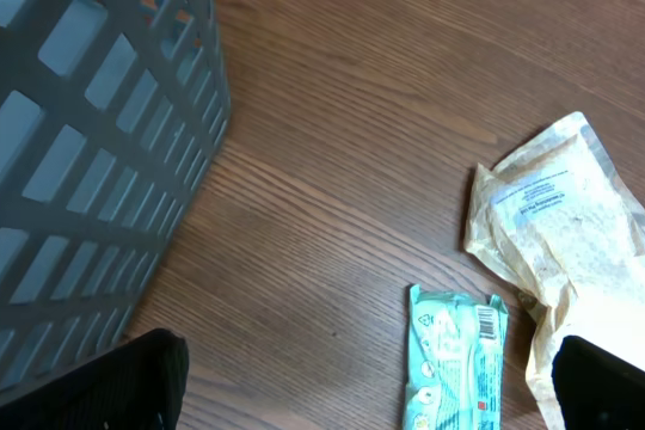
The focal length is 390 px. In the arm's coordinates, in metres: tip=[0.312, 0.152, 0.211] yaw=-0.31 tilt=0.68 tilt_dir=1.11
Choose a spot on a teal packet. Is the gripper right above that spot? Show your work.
Teal packet: pixel (458, 326)
Going straight down, the gripper lands at: (331, 316)
Error right in the picture ~ 0.095 m
Error up in the picture ~ -0.006 m
Picture right, in the arm's axes = (cos(yaw), sin(yaw)) = (cos(-0.31), sin(-0.31)) = (0.952, -0.305)
Picture up, in the arm's axes = (-sin(yaw), cos(yaw)) = (0.305, 0.952)
Move = error right * picture right + error up * picture up = 0.095 * (0.952, -0.305) + (-0.006) * (0.305, 0.952) = (0.089, -0.035) m
Target = tip + move = (0.312, 0.152) + (0.089, -0.035) = (0.401, 0.117) m
Length of the move = sqrt(0.089**2 + (-0.035)**2) = 0.096 m
Lined up (within 0.02 m)? 0.096 >= 0.02, so no
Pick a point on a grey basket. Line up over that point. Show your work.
Grey basket: pixel (108, 106)
Going straight down, the gripper lands at: (331, 316)
Error right in the picture ~ -0.093 m
Error up in the picture ~ 0.083 m
Picture right, in the arm's axes = (cos(yaw), sin(yaw)) = (cos(-0.31), sin(-0.31)) = (0.952, -0.305)
Picture up, in the arm's axes = (-sin(yaw), cos(yaw)) = (0.305, 0.952)
Move = error right * picture right + error up * picture up = -0.093 * (0.952, -0.305) + 0.083 * (0.305, 0.952) = (-0.063, 0.107) m
Target = tip + move = (0.312, 0.152) + (-0.063, 0.107) = (0.249, 0.259) m
Length of the move = sqrt((-0.063)**2 + 0.107**2) = 0.124 m
Already lined up (within 0.02 m)? 0.124 >= 0.02, so no
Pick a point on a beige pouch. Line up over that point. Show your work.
Beige pouch: pixel (564, 234)
Going straight down, the gripper lands at: (331, 316)
Error right in the picture ~ 0.171 m
Error up in the picture ~ 0.062 m
Picture right, in the arm's axes = (cos(yaw), sin(yaw)) = (cos(-0.31), sin(-0.31)) = (0.952, -0.305)
Picture up, in the arm's axes = (-sin(yaw), cos(yaw)) = (0.305, 0.952)
Move = error right * picture right + error up * picture up = 0.171 * (0.952, -0.305) + 0.062 * (0.305, 0.952) = (0.182, 0.007) m
Target = tip + move = (0.312, 0.152) + (0.182, 0.007) = (0.494, 0.159) m
Length of the move = sqrt(0.182**2 + 0.007**2) = 0.182 m
Already lined up (within 0.02 m)? 0.182 >= 0.02, so no
